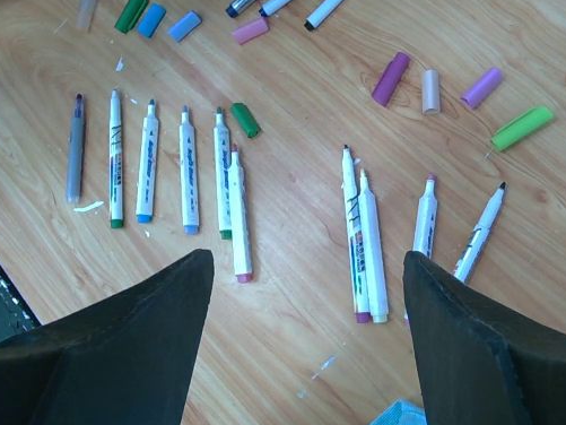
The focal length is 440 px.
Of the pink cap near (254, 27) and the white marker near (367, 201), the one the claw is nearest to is the white marker.
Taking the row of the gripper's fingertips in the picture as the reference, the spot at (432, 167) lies above it.
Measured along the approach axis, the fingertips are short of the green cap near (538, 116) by 15.7 cm.
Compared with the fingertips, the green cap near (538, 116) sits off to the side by 15.1 cm to the right.
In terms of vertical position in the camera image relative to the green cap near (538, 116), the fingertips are further down.
